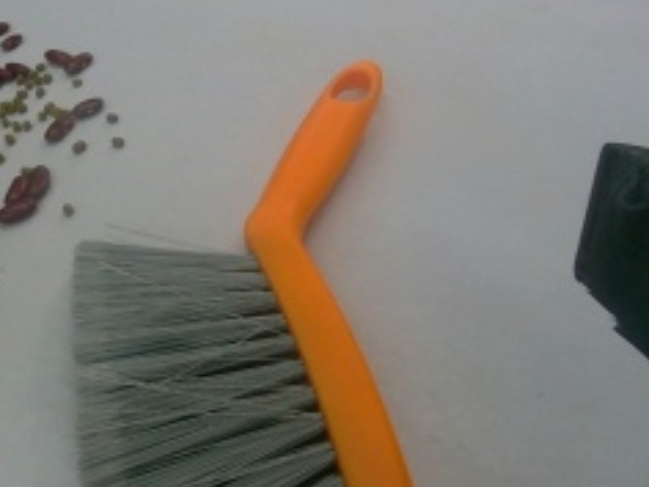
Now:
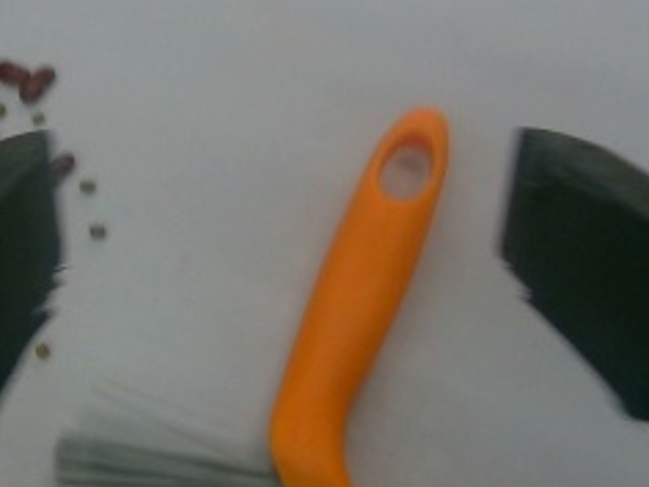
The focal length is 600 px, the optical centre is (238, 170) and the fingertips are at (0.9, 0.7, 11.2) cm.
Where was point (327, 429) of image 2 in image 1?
[293, 222]
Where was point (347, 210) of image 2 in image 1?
[308, 112]
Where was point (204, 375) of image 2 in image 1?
[197, 218]
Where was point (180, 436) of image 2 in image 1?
[174, 244]
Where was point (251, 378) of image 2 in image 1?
[234, 216]
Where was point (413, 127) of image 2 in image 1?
[358, 68]
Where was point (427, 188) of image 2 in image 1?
[367, 98]
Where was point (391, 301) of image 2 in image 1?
[341, 159]
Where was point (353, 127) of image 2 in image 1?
[314, 79]
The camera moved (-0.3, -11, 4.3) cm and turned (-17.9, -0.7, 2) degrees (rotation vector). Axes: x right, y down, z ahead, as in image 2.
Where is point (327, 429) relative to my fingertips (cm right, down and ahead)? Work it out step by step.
Match in image 1: (293, 222)
Lens distortion: small
Without the rotation = (293, 222) rotated by (17.9, 0.7, -2) degrees = (300, 30)
Shift in y = 30 − 429 = -399 px
Pixels from centre = 30 − 170 = -140 px
Depth = (focal length × move down − pixels from centre × move ahead) / shift = (600 × (-11) − (-140) × 4.3) / (-399) = (-6600 − (-602)) / (-399) = -5998 / (-399) = 15.0 cm
Right of the camera = (x − centre x) × depth / focal length = (327 − 238) × 15.0 / 600 = 2.2 cm
Down from the camera = (y − centre y) × depth / focal length = (429 − 170) × 15.0 / 600 = 6.5 cm
From the fingertips = (right, down, depth) − fingertips = (2.2, 6.5, 15.0) − (0.9, 0.7, 11.2) = (1.3, 5.8, 3.8) cm
If I closed now, would that point be between the fingertips? no
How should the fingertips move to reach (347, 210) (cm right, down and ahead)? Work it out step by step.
Match in image 1: (308, 112)
Lens distortion: small
Without the rotation = (308, 112) rotated by (17.9, 0.7, -2) degrees = (316, -93)
Shift in y = -93 − 210 = -303 px
Pixels from centre = -93 − 170 = -263 px
Depth = (focal length × move down − pixels from centre × move ahead) / shift = (600 × (-11) − (-263) × 4.3) / (-303) = (-6600 − (-1130.9)) / (-303) = -5469.1 / (-303) = 18.0 cm
Right of the camera = (x − centre x) × depth / focal length = (347 − 238) × 18.0 / 600 = 3.3 cm
Down from the camera = (y − centre y) × depth / focal length = (210 − 170) × 18.0 / 600 = 1.2 cm
From the fingertips = (right, down, depth) − fingertips = (3.3, 1.2, 18.0) − (0.9, 0.7, 11.2) = (2.4, 0.5, 6.8) cm
If I closed now, would that point be between the fingertips? no
